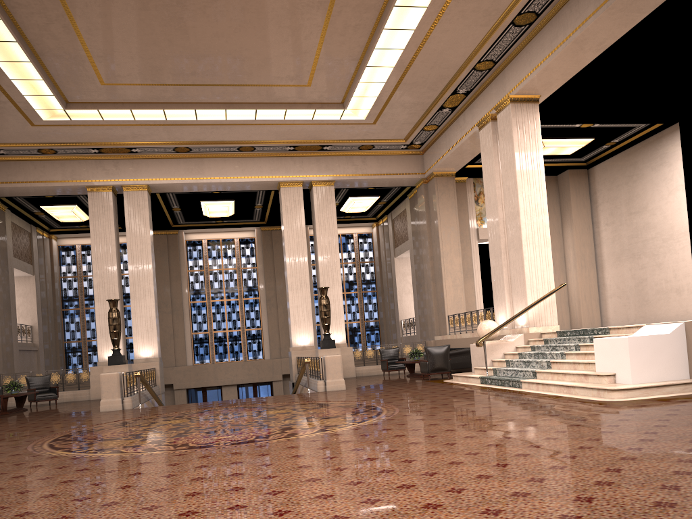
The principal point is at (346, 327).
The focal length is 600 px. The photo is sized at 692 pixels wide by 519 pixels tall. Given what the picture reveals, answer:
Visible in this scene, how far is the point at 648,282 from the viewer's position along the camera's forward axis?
699 inches

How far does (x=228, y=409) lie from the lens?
11059mm

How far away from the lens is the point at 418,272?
2142 cm

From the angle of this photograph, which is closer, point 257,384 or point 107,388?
point 107,388

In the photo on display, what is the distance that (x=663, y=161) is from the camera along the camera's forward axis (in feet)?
55.1

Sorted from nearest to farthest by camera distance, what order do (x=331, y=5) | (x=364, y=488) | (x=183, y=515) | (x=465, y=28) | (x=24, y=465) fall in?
(x=183, y=515), (x=364, y=488), (x=24, y=465), (x=331, y=5), (x=465, y=28)

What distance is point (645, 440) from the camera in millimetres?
4995

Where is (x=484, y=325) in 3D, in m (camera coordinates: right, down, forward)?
(3.12, -0.06, 13.36)

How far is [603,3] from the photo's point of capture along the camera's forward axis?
1014 centimetres

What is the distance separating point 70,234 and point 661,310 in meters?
21.6

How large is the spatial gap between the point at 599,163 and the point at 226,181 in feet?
39.8

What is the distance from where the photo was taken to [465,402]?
29.6 ft

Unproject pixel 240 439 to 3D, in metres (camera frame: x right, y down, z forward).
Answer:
(-1.23, 1.31, 6.97)

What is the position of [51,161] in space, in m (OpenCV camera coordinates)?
(-8.66, -4.91, 17.53)

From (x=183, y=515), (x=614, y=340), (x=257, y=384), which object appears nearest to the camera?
(x=183, y=515)

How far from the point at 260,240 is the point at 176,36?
13734 mm

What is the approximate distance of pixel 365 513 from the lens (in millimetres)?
3475

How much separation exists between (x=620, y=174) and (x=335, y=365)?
1164 centimetres

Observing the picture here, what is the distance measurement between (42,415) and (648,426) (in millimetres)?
11787

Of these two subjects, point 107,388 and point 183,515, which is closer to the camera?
point 183,515

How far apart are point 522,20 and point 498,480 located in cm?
1098

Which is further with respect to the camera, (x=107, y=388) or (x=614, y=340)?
(x=107, y=388)

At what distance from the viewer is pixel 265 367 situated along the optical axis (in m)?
24.9
